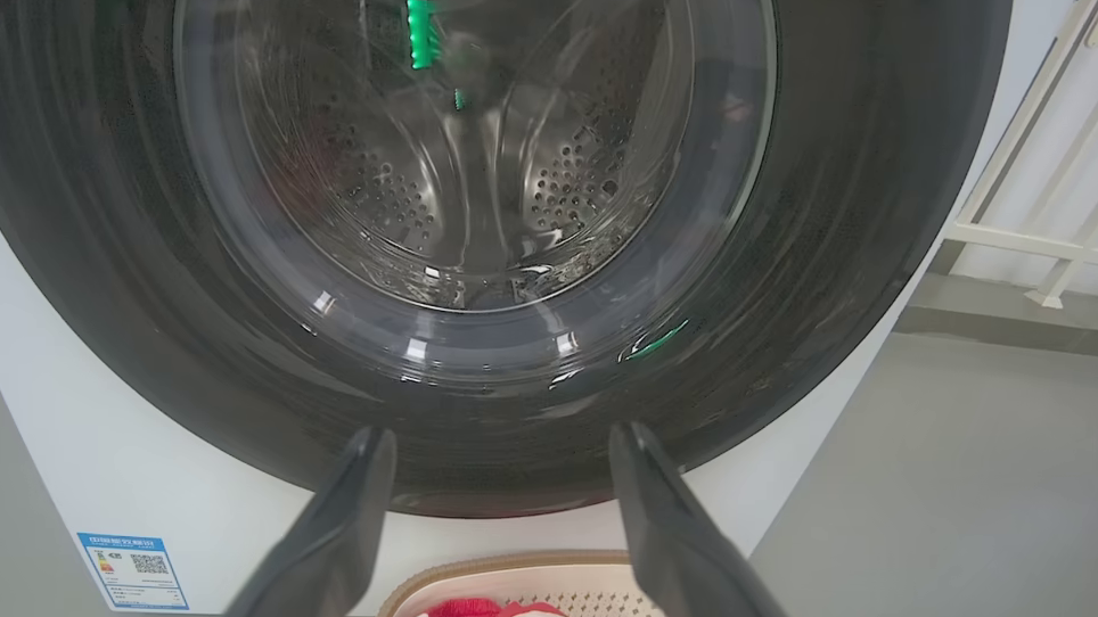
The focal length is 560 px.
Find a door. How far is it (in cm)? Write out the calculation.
Position in the image: (57, 238)
Endpoints: (5, 235), (936, 235)
Span in the image = 936 - 5 = 931 px
Real span ≈ 47.2 cm
Depth = focal length · real span / span in the image = 560 · 47.2 / 931 = 28.4 cm
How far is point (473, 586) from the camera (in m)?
0.468
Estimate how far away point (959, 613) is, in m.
0.639
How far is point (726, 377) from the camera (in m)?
0.348
